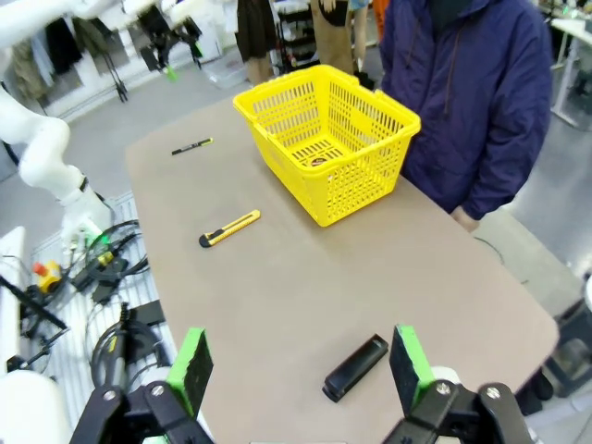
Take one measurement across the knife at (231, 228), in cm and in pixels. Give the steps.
Physical size ≈ 14.4 cm
Endpoints: (199, 244), (260, 215)
Size in the image = sqrt((260 - 199)^2 + (244 - 215)^2) = 68 px
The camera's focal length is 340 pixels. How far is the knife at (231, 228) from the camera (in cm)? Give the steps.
Depth = focal length * physical size / size in the image = 340 * 14.4 / 68 = 72.0 cm
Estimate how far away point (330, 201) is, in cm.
60.4
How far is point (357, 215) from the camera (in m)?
0.691
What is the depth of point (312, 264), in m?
0.634
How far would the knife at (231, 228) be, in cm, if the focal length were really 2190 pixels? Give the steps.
Depth = focal length * physical size / size in the image = 2190 * 14.4 / 68 = 463.8 cm
